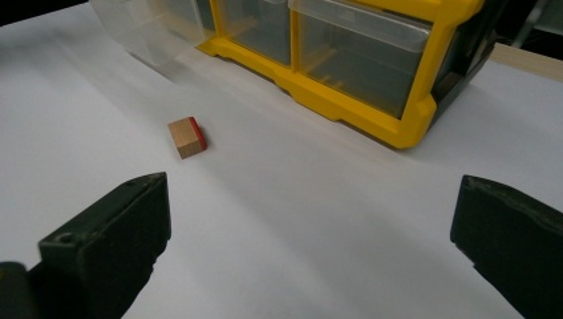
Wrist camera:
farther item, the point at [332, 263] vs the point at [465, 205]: The point at [332, 263]
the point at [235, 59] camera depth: 336 mm
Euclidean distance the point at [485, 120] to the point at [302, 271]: 223 mm
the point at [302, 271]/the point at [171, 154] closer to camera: The point at [302, 271]
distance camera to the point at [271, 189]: 228 mm
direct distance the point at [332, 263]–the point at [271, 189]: 73 mm
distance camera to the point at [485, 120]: 267 mm
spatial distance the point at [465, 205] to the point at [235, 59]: 305 mm
